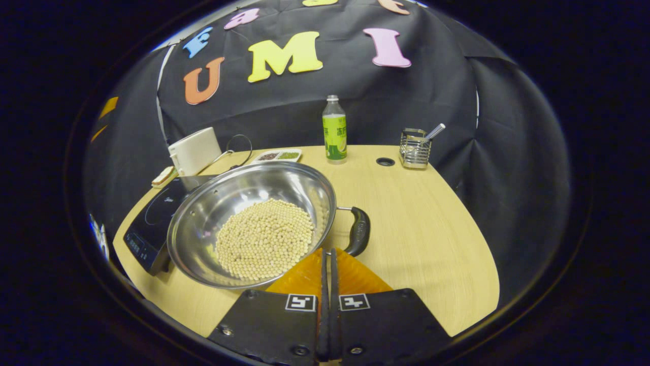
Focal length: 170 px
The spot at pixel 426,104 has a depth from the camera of 54 centimetres.
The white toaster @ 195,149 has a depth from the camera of 46 centimetres.
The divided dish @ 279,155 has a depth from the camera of 53 centimetres.
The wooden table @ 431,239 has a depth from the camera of 21 centimetres.
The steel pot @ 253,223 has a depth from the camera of 25 centimetres.
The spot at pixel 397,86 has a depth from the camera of 52 centimetres.
